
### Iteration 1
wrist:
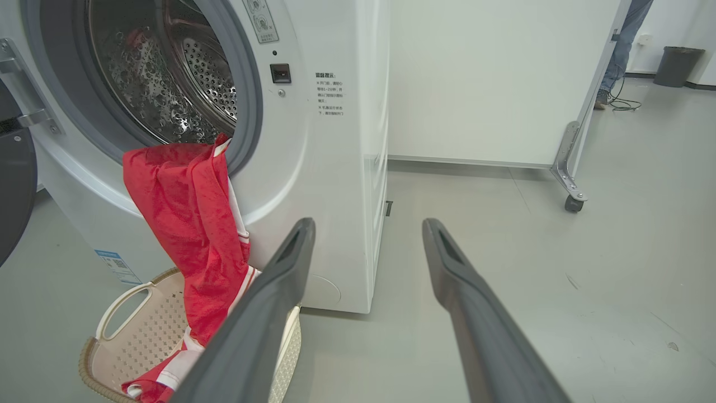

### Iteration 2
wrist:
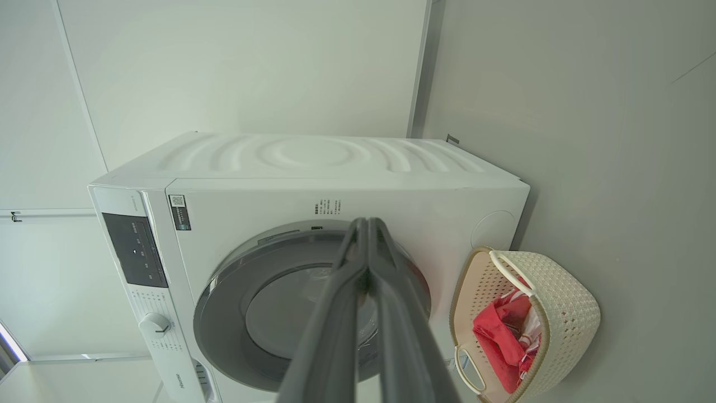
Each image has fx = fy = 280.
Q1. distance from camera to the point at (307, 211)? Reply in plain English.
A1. The distance between the lens and the point at (307, 211) is 49.2cm.

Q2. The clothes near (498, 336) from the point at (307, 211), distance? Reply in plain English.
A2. Going straight from the clothes near (498, 336) to the point at (307, 211) covers 39.1cm.

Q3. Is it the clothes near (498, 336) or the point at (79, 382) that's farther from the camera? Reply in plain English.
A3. Of the clothes near (498, 336) and the point at (79, 382), the one farther from the camera is the point at (79, 382).

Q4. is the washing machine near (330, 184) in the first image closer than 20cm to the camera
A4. no

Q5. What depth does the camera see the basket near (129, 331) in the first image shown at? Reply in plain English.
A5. From where the picture was taken, the basket near (129, 331) in the first image shown is about 42.8cm away.

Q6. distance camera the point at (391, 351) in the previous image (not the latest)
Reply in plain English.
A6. In camera coordinates, the point at (391, 351) in the previous image (not the latest) has a depth of 51.2cm.

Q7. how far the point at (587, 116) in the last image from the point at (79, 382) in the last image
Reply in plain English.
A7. Measured point to point, the point at (587, 116) in the last image and the point at (79, 382) in the last image are 209.5cm apart.

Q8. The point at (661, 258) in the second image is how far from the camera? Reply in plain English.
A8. The point at (661, 258) in the second image sits 32.0cm from the camera.

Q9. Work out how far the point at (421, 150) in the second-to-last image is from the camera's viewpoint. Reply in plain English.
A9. The point at (421, 150) in the second-to-last image sits 95.4cm from the camera.

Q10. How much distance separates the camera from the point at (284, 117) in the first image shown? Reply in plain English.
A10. Along the camera's viewing axis, the point at (284, 117) in the first image shown is 34.0cm out.

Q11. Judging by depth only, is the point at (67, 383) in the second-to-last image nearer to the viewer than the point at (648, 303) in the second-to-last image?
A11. yes

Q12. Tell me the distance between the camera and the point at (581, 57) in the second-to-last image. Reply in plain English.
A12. The point at (581, 57) in the second-to-last image sits 69.7cm from the camera.

